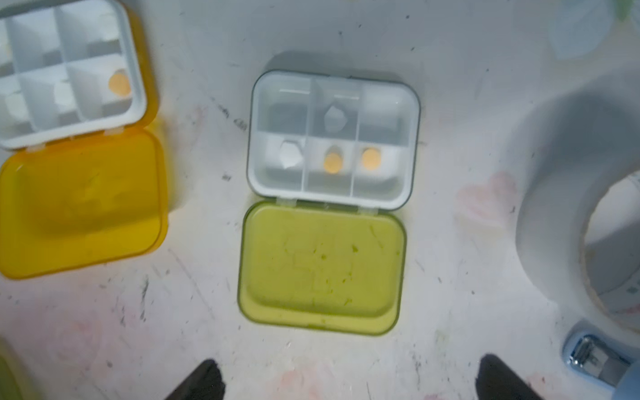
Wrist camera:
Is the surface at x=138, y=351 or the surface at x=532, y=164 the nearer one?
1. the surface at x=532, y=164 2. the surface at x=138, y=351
1
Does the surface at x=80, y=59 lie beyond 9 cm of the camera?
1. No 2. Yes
2
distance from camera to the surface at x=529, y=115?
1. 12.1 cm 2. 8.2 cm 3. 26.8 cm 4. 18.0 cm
4
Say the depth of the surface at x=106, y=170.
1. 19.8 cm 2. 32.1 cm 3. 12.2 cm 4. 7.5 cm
1
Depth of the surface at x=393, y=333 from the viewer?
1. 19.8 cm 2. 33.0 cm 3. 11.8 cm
1
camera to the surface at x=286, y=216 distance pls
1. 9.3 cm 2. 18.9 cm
2
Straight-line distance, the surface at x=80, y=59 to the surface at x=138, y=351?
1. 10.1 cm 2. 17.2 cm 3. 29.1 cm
2
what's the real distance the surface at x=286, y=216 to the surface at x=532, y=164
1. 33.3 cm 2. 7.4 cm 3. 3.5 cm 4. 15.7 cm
4
